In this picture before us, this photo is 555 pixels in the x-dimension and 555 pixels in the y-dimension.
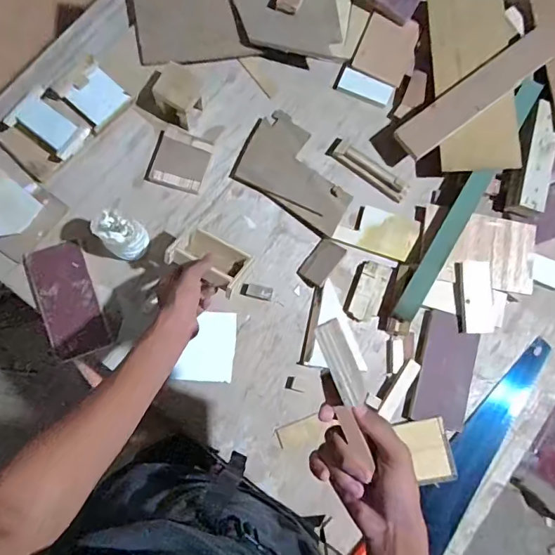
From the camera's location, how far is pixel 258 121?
2.634 ft

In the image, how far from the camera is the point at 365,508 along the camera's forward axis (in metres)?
0.405

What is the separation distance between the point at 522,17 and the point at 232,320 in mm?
803

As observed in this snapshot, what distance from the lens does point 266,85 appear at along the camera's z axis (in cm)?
83.8

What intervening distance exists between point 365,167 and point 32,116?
598 millimetres

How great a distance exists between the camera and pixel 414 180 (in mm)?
808

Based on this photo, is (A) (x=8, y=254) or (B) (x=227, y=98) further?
(B) (x=227, y=98)

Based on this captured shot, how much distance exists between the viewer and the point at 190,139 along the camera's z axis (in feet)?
2.546

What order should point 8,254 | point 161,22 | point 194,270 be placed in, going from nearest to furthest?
point 194,270
point 8,254
point 161,22

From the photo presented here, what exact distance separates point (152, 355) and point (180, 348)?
0.053 meters

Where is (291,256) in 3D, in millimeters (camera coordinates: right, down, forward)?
(25, -39, 774)

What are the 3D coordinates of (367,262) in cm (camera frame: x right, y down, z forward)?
(16.0, -2.7, 77.0)

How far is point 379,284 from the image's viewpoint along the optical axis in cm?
76.0

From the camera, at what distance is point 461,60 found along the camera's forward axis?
0.800m

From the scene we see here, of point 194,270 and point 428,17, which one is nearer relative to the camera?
point 194,270

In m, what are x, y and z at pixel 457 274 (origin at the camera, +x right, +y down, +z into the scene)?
(0.318, -0.006, 0.760)

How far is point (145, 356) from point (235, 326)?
272mm

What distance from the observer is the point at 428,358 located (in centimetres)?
73.9

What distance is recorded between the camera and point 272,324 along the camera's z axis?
0.754 metres

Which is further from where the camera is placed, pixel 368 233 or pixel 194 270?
pixel 368 233

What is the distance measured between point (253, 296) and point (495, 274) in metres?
0.436

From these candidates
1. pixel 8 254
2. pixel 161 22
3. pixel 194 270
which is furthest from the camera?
pixel 161 22

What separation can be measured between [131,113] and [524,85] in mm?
716
